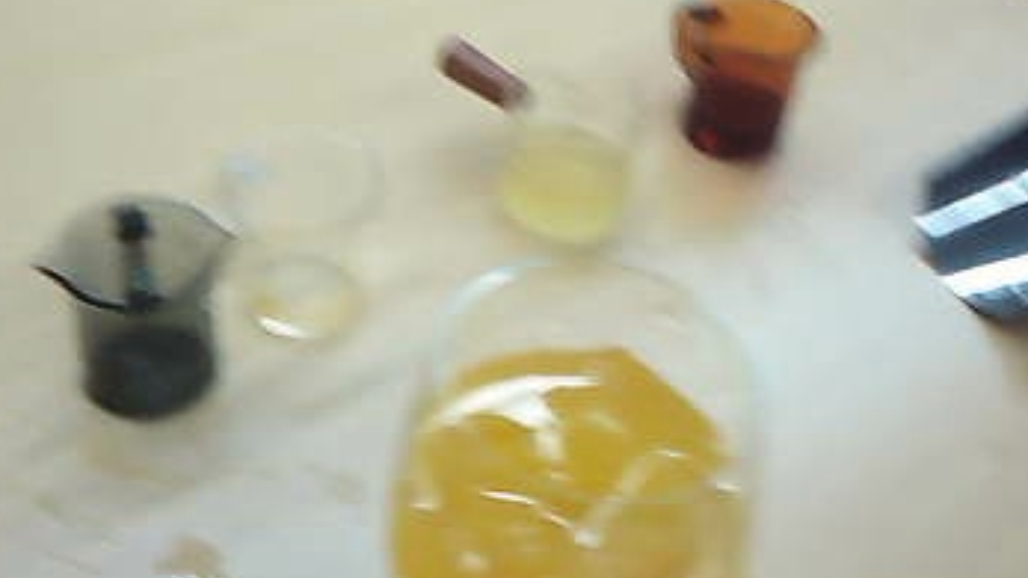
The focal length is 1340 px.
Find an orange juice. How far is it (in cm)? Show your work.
Pixel: (567, 526)
Endpoints: (395, 542), (742, 542)
Size in the image = 742 - 395 = 347 px
Real size: about 7.1 cm
Depth = focal length * real size / size in the image = 1340 * 7.1 / 347 = 27.4 cm
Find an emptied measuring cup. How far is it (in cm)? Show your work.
Pixel: (140, 259)
Endpoints: (115, 412), (139, 197)
Size in the image = sqrt((139 - 115)^2 + (412 - 197)^2) = 216 px
Real size: about 8.0 cm
Depth = focal length * real size / size in the image = 1340 * 8.0 / 216 = 49.6 cm
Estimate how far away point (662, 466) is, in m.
0.279
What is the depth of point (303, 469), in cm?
48.7
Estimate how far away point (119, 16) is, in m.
0.700
